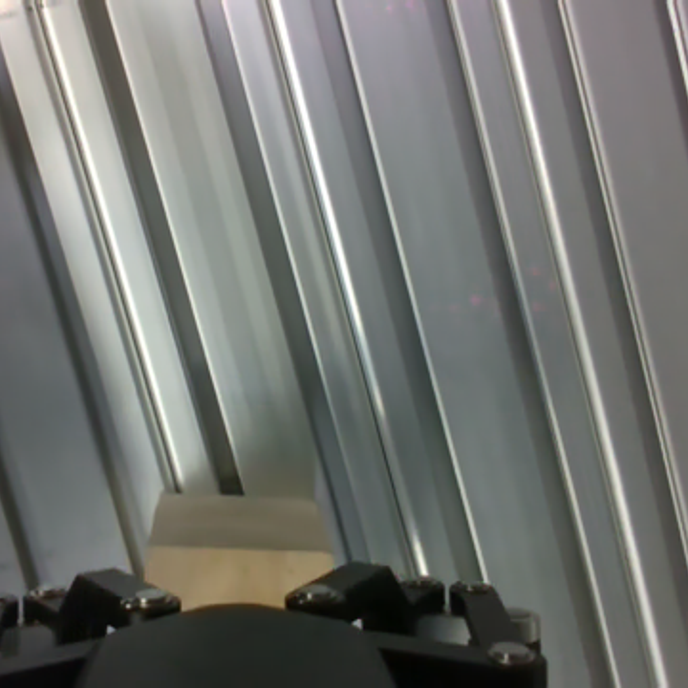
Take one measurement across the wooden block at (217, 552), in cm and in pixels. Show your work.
Actual span ~ 5.8 cm
Endpoints: (148, 551), (333, 556)
Span in pixels = sqrt((333 - 148)**2 + (556 - 551)**2) = 185 px
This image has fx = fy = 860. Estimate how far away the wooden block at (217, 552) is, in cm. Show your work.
Depth = focal length * actual span / span in pixels = 860 * 5.8 / 185 = 27.0 cm
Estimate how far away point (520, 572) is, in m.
0.333
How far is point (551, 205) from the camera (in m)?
0.320
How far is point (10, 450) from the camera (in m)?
0.323
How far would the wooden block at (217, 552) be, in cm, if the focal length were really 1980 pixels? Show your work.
Depth = focal length * actual span / span in pixels = 1980 * 5.8 / 185 = 62.1 cm
